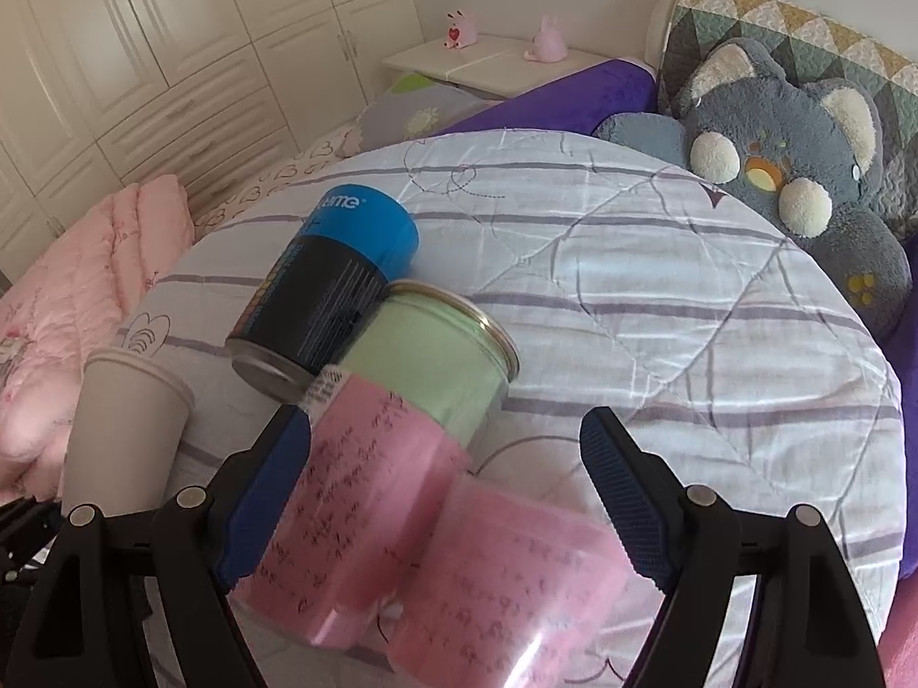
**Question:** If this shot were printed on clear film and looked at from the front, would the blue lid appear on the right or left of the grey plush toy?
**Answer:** left

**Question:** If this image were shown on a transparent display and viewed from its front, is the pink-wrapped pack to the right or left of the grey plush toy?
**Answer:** left

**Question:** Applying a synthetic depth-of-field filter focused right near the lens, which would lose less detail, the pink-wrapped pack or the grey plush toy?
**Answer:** the pink-wrapped pack

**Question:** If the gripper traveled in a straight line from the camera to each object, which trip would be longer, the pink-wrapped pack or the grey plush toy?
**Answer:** the grey plush toy

